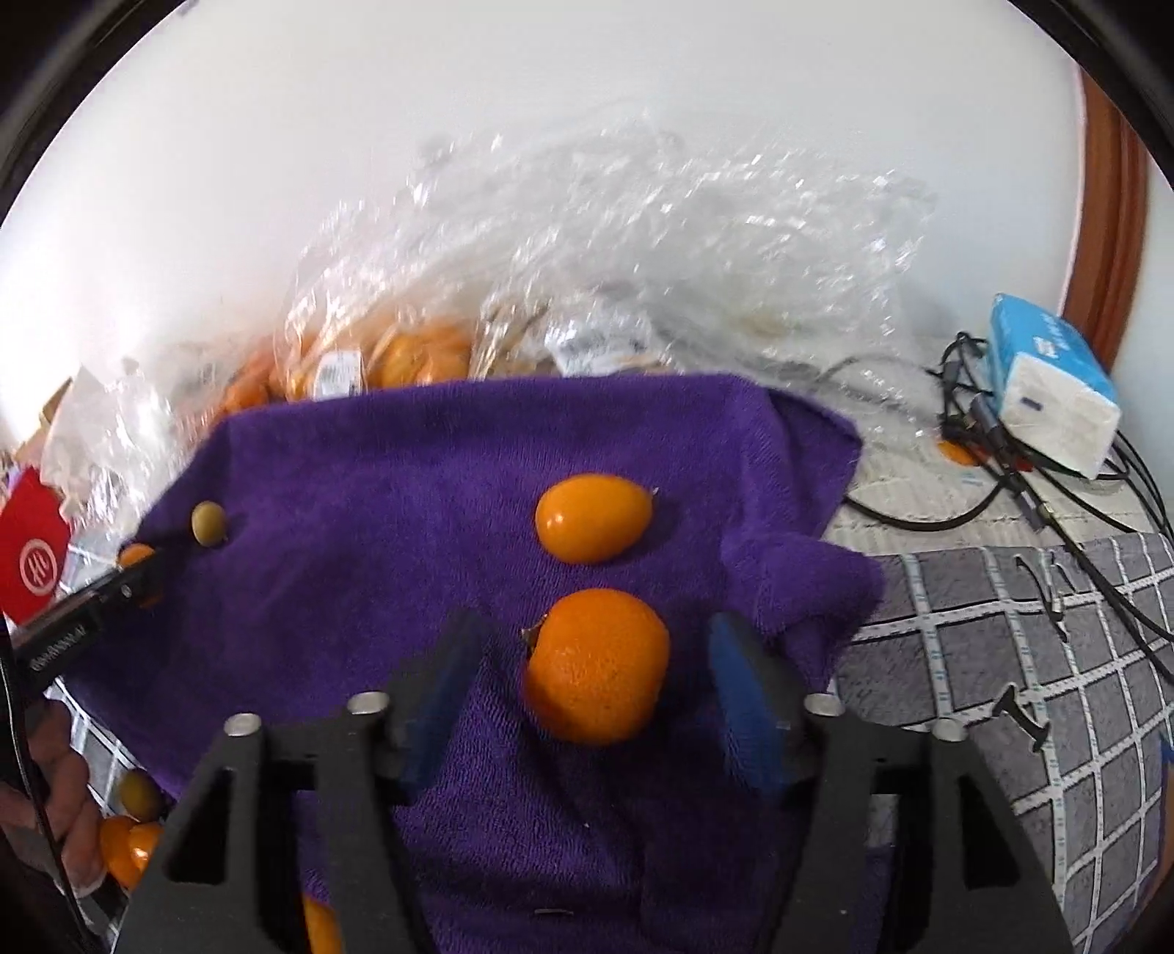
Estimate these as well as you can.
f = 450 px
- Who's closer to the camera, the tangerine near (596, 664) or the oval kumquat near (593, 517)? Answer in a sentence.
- Of the tangerine near (596, 664) and the oval kumquat near (593, 517), the shallower in depth is the tangerine.
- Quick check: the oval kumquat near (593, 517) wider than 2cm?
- yes
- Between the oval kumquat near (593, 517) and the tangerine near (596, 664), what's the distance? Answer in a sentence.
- Measured in 3D, the distance from the oval kumquat near (593, 517) to the tangerine near (596, 664) is 2.3in.
